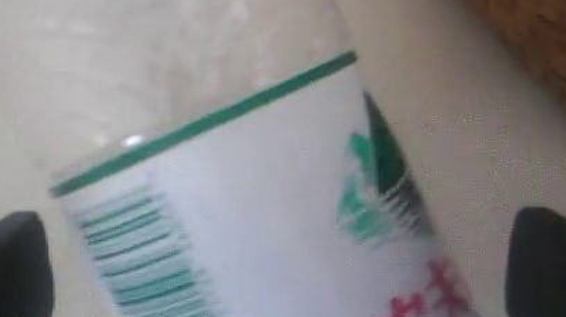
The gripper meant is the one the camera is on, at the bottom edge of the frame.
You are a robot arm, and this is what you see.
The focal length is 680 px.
distance from camera to the bottle near (261, 281)?
Answer: 9.1 cm.
How much do the fingers need to go left or right to get in line with the bottle near (261, 281)?
Answer: 0.5 cm left.
